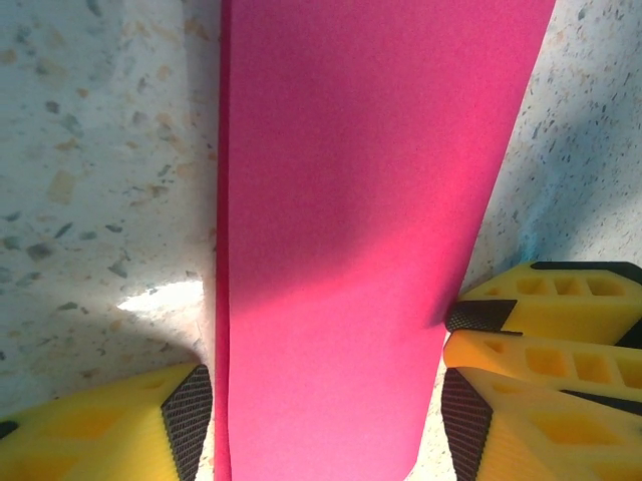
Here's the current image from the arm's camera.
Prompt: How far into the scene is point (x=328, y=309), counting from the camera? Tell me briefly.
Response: Relative to the camera, point (x=328, y=309) sits at a depth of 108 mm.

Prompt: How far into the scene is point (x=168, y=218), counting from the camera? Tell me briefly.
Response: Relative to the camera, point (x=168, y=218) sits at a depth of 73 mm.

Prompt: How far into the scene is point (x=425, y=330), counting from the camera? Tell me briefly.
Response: Relative to the camera, point (x=425, y=330) sits at a depth of 143 mm.

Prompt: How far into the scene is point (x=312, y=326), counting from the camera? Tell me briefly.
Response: Relative to the camera, point (x=312, y=326) sits at a depth of 107 mm.

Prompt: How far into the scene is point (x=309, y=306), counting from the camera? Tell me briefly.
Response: Relative to the camera, point (x=309, y=306) sits at a depth of 103 mm.

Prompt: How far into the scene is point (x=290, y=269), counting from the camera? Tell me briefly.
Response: Relative to the camera, point (x=290, y=269) sits at a depth of 94 mm.

